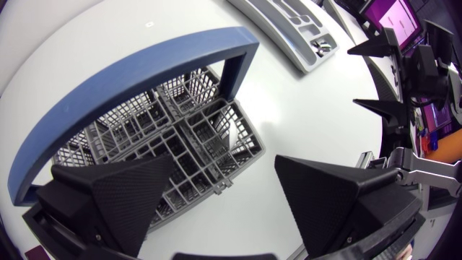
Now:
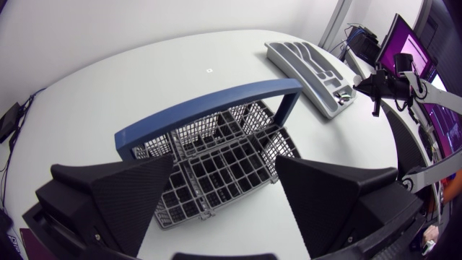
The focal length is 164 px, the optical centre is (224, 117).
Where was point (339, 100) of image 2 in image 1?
[318, 50]
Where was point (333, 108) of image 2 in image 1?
[310, 60]
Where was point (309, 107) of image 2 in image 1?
[280, 60]
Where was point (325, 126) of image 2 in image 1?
[301, 83]
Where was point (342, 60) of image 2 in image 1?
[320, 5]
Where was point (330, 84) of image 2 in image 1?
[306, 30]
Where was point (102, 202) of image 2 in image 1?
on the gripper
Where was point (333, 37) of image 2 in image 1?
out of view
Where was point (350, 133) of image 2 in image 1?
[331, 90]
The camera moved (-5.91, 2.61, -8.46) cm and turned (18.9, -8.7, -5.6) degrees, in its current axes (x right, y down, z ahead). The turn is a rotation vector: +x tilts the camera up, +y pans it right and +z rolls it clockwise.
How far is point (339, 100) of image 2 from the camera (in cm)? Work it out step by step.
Match in image 1: (318, 50)
Lens distortion: too large to triangulate
Depth ≈ 49.3 cm
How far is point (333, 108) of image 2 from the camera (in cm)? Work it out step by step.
Match in image 1: (310, 60)
Lens distortion: too large to triangulate
Depth ≈ 45.9 cm
